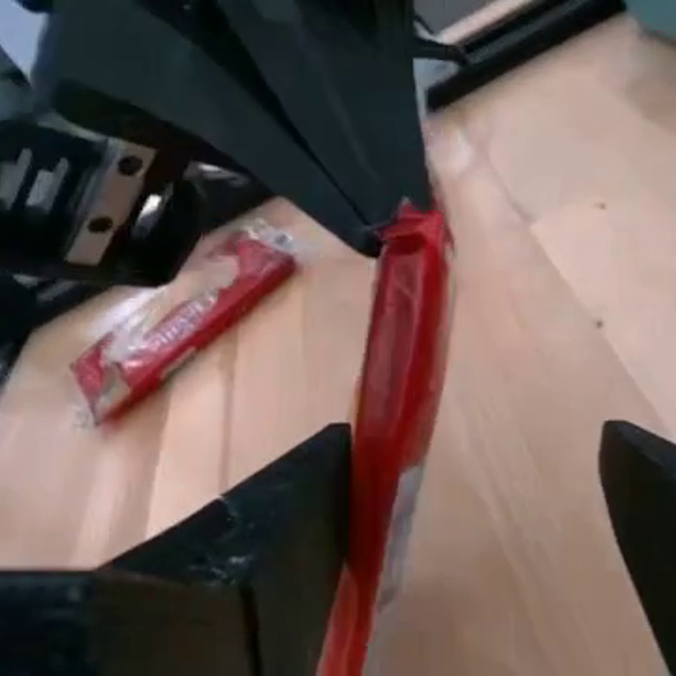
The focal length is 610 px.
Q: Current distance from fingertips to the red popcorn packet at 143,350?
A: Approximately 33.7 cm.
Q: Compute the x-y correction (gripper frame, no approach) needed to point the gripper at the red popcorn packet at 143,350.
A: Left 18.7 cm, down 8.7 cm.
